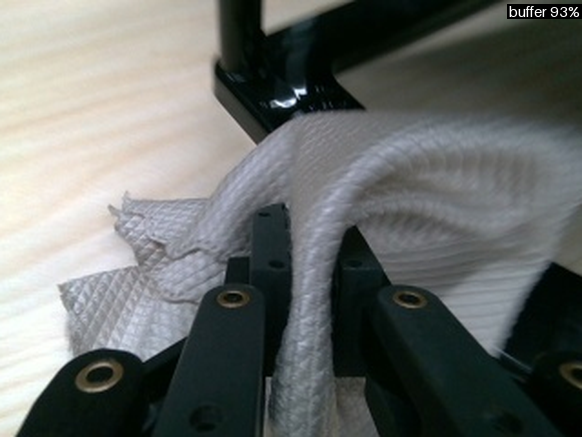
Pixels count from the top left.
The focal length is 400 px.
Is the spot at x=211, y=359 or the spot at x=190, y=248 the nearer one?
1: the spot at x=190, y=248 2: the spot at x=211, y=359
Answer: 2
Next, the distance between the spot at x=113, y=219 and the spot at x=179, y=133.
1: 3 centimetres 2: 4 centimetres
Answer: 2
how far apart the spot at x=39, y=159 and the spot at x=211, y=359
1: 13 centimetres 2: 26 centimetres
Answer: 1
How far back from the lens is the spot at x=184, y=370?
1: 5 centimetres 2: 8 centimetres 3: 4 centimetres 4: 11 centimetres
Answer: 1
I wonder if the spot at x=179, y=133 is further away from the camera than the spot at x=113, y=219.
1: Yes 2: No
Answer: 1
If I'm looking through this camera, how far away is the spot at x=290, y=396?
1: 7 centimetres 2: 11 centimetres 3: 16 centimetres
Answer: 1
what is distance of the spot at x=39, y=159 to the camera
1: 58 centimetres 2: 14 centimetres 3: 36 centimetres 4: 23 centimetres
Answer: 2
